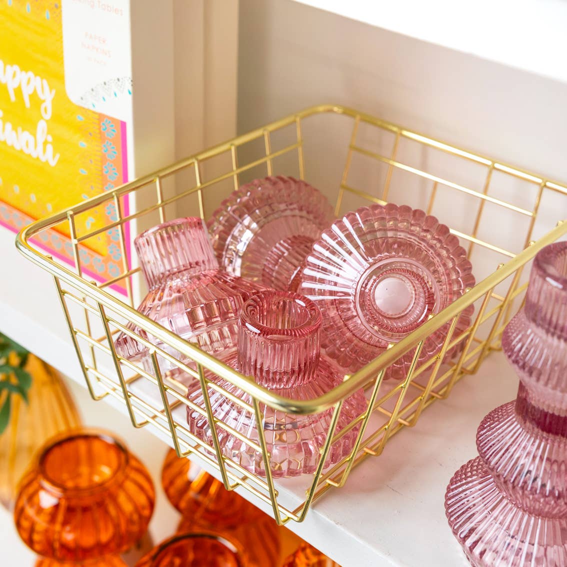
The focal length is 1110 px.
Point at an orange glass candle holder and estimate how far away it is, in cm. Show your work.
Position in the image: (83, 498)
Edges: (20, 534), (143, 465)
Size in pixels = √((143 - 20)² + (534 - 465)²) = 141 px
Actual size ≈ 8.0 cm
Distance = focal length · actual size / size in pixels = 1110 · 8.0 / 141 = 63.0 cm
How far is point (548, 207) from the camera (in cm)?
54.2
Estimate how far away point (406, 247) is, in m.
0.48
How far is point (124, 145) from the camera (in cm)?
52.7
